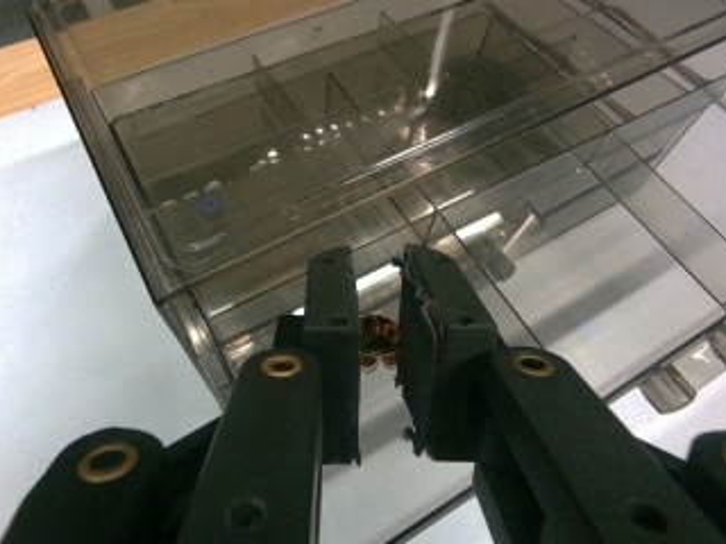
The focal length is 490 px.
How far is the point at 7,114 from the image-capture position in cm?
29.5

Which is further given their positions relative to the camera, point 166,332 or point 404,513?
point 166,332

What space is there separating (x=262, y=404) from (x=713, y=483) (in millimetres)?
53

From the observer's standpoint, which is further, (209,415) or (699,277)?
(699,277)

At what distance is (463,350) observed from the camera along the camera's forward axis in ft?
0.248

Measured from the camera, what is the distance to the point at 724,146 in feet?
0.687

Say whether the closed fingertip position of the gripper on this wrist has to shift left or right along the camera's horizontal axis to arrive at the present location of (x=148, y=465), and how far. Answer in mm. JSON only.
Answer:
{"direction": "left", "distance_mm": 27}

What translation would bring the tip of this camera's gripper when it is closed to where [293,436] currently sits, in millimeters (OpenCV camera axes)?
(-10, 12, -56)

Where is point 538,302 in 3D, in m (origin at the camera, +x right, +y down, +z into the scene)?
(0.082, 0.014, 0.236)

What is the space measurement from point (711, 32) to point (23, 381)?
0.955 feet

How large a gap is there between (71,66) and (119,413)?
132mm

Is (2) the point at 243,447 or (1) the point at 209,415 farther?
(1) the point at 209,415

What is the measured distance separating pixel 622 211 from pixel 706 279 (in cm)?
5.0

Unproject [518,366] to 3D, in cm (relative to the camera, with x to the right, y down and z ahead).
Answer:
(2.2, 1.4, 7.3)

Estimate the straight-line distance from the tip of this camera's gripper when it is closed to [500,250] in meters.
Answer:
0.141

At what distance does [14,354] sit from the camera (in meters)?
0.203

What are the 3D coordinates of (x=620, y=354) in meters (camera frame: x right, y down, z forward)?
(0.115, 0.037, 0.227)

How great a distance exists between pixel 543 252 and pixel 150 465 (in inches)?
8.95

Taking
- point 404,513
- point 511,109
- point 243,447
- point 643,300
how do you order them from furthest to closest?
point 643,300 > point 404,513 > point 511,109 > point 243,447

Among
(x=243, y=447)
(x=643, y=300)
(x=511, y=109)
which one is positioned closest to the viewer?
(x=243, y=447)

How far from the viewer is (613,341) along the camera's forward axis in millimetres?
230

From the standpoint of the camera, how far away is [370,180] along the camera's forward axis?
129mm

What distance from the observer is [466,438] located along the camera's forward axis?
0.260 feet

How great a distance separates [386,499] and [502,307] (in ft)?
0.328

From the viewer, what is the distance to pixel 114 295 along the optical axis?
0.722 ft

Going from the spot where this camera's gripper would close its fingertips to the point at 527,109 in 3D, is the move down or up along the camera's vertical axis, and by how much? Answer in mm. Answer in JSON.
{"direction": "up", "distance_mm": 55}

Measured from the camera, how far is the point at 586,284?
9.58 inches
